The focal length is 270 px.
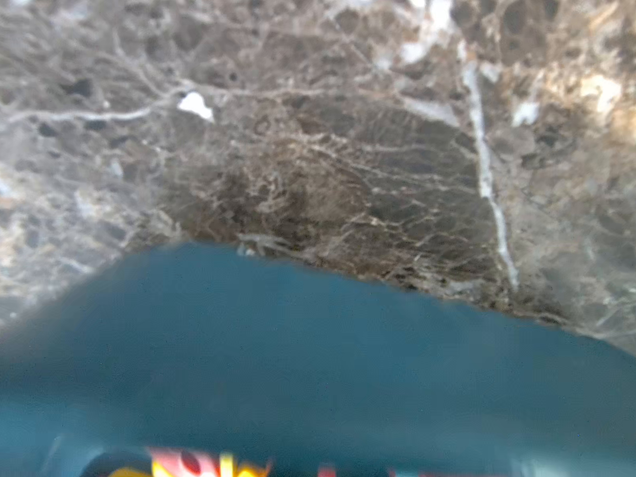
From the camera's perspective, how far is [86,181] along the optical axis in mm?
78

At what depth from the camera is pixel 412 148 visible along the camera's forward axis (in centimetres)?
8.4

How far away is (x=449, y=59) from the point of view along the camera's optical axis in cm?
7.7

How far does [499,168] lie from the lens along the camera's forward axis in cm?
9.0

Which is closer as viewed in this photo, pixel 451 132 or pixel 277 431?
pixel 277 431

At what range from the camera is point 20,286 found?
86 millimetres

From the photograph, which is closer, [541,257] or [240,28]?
[240,28]

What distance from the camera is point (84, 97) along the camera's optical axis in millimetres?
71

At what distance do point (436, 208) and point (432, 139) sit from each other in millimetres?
22

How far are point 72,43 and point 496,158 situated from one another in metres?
0.125

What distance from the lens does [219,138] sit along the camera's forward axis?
78mm

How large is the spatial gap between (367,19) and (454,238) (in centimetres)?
7.1

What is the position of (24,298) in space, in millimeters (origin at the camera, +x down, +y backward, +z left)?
(18, -87, 94)

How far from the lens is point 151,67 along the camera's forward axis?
70 millimetres

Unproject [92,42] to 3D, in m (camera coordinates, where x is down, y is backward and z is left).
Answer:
(-0.046, -0.067, 0.057)

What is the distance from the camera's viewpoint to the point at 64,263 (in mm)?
85

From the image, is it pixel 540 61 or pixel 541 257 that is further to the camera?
pixel 541 257

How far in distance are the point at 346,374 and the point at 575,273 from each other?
10.5 centimetres

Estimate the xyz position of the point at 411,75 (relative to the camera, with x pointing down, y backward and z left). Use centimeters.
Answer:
(-4.5, -7.7, -2.7)

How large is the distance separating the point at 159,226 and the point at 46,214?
0.102ft

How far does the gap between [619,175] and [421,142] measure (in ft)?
0.256
